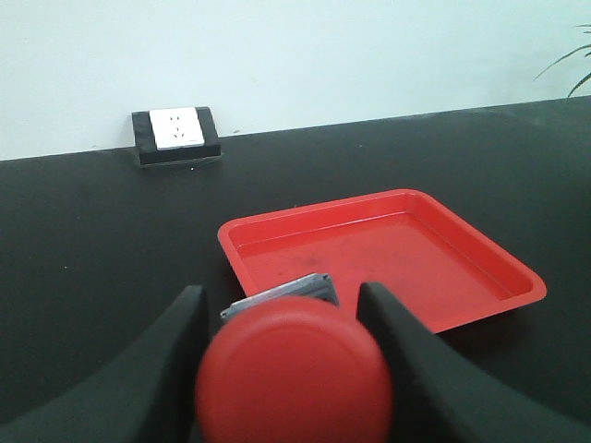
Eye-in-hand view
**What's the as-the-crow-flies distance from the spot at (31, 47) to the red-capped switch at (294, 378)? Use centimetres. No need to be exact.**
Roughly 83cm.

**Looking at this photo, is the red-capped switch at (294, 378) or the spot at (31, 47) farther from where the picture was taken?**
I think the spot at (31, 47).

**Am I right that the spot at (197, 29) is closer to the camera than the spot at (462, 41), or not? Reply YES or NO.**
YES

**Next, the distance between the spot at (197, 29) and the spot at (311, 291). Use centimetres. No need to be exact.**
~59cm

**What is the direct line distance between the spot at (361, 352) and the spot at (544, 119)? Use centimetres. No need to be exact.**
About 123cm.

